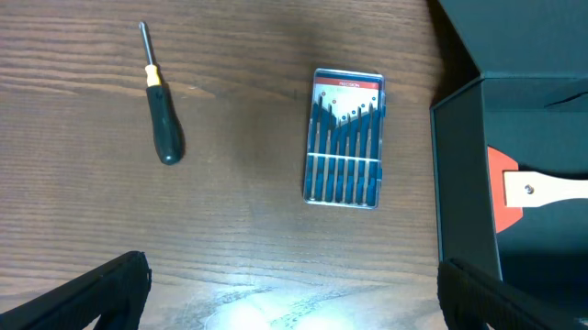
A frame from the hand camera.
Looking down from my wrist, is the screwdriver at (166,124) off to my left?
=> Yes
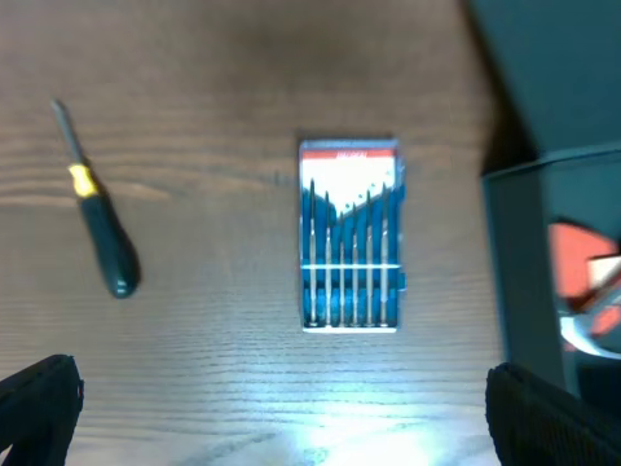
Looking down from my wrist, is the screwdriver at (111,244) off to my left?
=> Yes
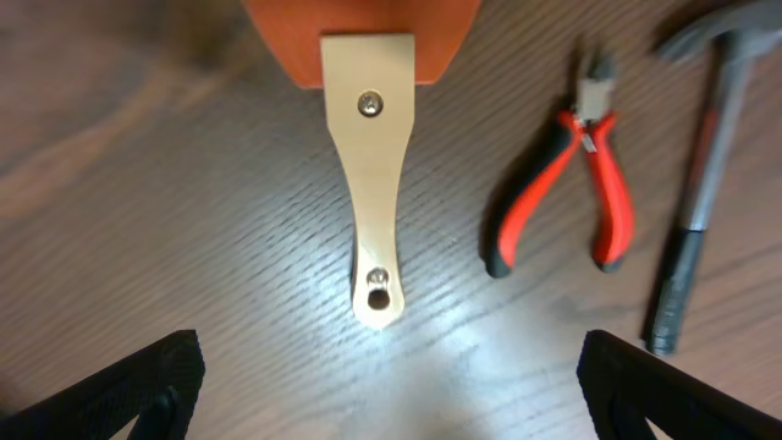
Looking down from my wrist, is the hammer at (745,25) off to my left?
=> No
